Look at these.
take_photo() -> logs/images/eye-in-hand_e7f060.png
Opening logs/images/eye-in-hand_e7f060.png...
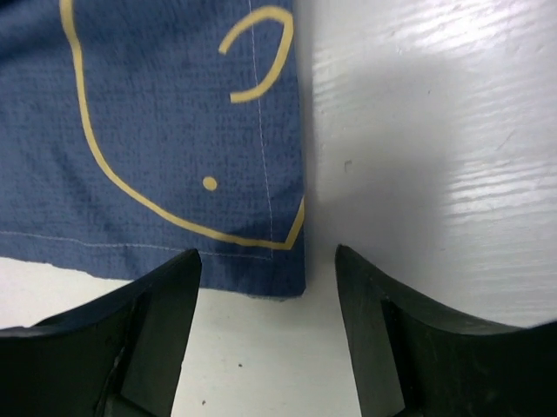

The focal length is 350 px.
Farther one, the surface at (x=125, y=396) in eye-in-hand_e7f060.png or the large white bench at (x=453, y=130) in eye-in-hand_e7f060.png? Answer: The farther one is the large white bench at (x=453, y=130) in eye-in-hand_e7f060.png.
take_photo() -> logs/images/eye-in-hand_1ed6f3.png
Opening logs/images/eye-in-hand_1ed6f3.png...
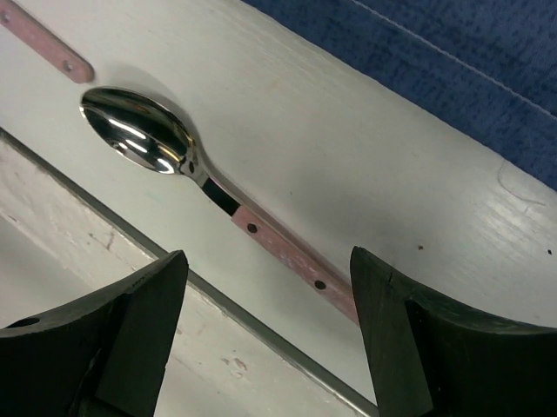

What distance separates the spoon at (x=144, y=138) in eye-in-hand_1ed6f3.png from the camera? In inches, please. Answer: About 6.7 inches.
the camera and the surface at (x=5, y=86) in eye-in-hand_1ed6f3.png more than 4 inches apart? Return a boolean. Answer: true
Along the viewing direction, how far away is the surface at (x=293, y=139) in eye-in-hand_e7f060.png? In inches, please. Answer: About 5.2 inches from the camera.
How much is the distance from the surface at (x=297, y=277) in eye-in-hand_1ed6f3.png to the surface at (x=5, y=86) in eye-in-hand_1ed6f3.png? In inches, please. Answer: About 9.3 inches apart.
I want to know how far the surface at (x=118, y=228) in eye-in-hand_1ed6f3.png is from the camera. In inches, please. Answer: Close to 9.5 inches.
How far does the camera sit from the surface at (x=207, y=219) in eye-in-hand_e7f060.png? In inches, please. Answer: That's 6.2 inches.
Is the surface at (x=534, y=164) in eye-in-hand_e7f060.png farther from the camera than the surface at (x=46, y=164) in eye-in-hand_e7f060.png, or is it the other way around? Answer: My answer is the surface at (x=46, y=164) in eye-in-hand_e7f060.png.
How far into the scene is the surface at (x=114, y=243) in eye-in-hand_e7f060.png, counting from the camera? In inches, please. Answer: I'd estimate 7.0 inches.
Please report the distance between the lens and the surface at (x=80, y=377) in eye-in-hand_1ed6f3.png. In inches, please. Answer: About 2.8 inches from the camera.
